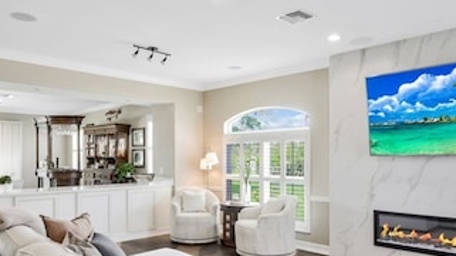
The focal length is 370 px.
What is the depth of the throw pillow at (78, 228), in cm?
281.4
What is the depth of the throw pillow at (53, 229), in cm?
274.4
